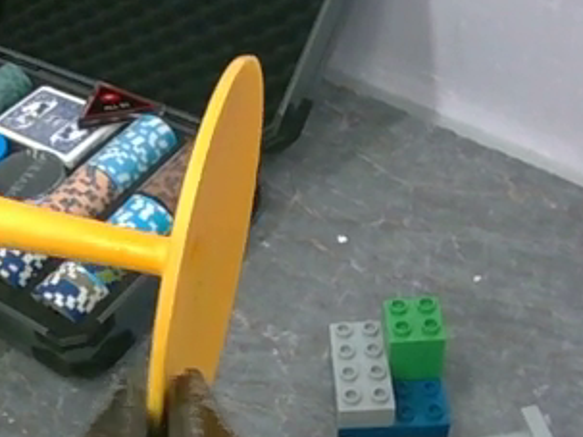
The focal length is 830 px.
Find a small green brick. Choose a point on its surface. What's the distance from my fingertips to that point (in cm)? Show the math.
Where the fingertips would meet: pixel (160, 385), depth ≈ 15.0 cm
Small green brick: pixel (414, 318), depth ≈ 48.0 cm
Forward = object depth − fingertip depth = 48.0 − 15.0 = 33.0 cm
Right of the fingertips ≈ 14.3 cm
Down from the fingertips ≈ -0.1 cm
Distance = √(forward² + right² + down²) = √(33.0² + 14.3² + (-0.1)²) = 36.0 cm
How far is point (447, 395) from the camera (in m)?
0.510
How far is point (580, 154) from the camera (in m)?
0.625
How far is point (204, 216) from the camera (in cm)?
14.6
